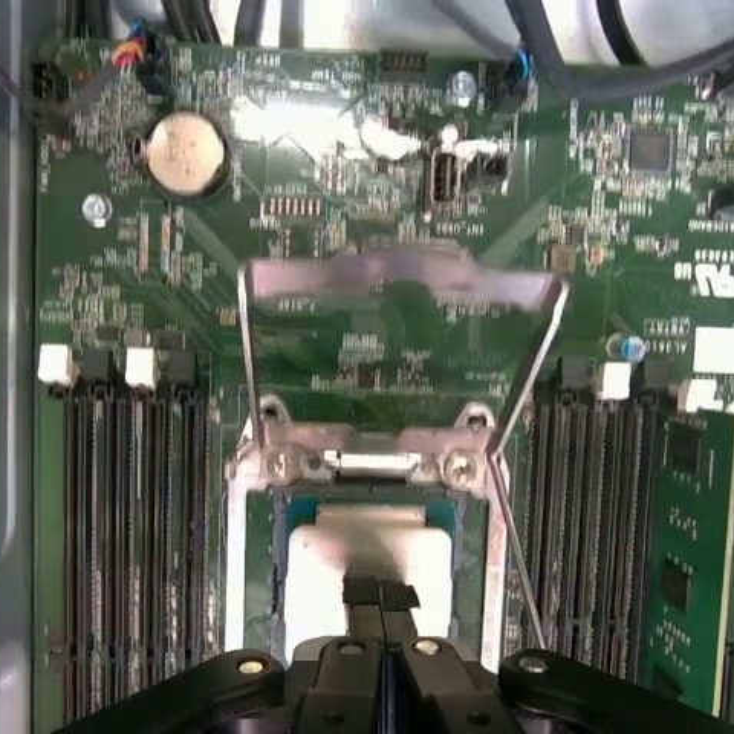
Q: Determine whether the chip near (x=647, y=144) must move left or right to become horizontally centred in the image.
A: Left
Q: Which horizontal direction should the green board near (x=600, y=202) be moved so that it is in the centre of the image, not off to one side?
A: Left
